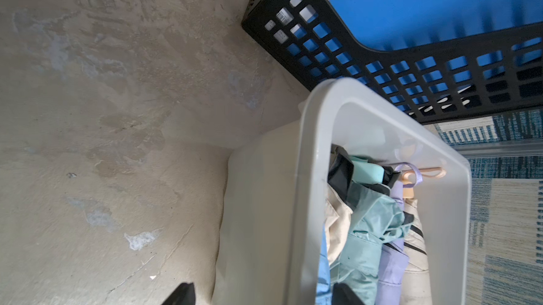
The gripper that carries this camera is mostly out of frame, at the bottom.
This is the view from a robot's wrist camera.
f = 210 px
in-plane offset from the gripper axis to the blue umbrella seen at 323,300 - 39 mm right; 43 mm down.
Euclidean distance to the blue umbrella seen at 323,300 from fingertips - 63 mm.
